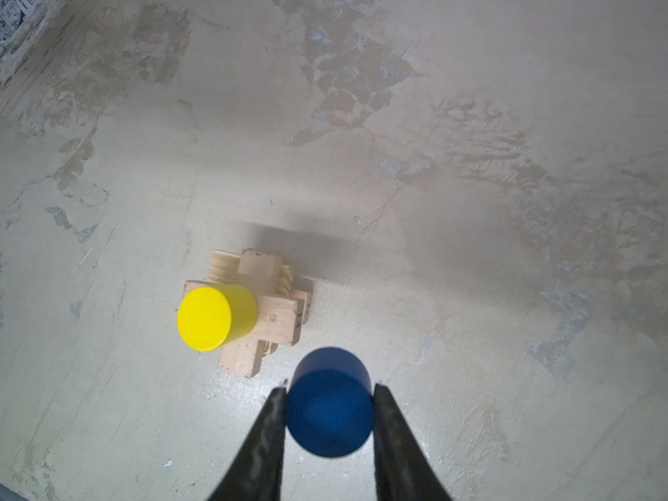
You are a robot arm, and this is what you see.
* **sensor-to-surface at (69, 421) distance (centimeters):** 27
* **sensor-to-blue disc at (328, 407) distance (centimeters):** 9
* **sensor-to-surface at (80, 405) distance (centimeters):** 27
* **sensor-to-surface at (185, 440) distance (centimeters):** 24
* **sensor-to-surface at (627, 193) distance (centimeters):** 20
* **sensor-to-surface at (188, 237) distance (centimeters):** 26
